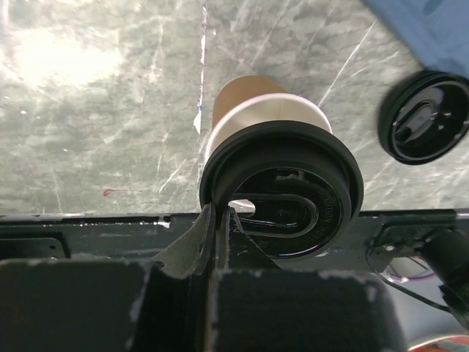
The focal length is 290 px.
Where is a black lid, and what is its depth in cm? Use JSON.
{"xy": [423, 113], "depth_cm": 27.7}
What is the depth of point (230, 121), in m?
0.172
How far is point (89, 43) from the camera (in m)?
0.220
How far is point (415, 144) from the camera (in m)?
0.292
